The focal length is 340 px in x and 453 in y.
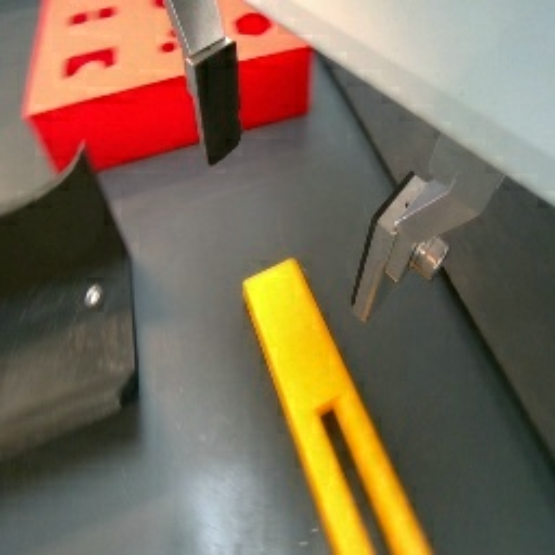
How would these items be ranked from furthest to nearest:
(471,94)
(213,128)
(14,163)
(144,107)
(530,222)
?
(14,163) → (144,107) → (530,222) → (213,128) → (471,94)

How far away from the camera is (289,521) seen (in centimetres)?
17.0

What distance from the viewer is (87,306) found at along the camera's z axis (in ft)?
0.73

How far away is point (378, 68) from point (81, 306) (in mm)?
218

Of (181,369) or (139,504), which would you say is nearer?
(139,504)

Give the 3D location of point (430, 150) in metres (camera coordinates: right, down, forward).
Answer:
(0.117, -0.070, 0.247)

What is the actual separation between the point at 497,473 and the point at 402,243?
13.4 centimetres

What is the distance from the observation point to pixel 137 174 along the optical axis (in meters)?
0.29

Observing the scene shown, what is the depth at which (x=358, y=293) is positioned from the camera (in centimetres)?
13.1

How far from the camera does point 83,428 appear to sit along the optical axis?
19.4 centimetres

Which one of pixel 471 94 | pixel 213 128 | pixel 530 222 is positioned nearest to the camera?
pixel 471 94

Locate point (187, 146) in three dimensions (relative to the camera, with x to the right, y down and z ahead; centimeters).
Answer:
(-7.6, -8.9, 30.6)

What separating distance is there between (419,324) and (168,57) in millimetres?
250

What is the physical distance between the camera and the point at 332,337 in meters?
0.21

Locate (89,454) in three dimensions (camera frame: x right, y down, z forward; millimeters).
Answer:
(-101, 74, 188)

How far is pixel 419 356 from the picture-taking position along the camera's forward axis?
207mm

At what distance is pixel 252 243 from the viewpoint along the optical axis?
252 millimetres

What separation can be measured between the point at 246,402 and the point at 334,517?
6.8 centimetres

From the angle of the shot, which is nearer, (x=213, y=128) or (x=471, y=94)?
(x=471, y=94)

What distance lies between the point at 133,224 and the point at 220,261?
0.08 metres

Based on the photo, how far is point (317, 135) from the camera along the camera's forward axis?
1.005ft

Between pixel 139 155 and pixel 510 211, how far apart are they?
28.2cm

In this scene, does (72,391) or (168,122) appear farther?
(168,122)
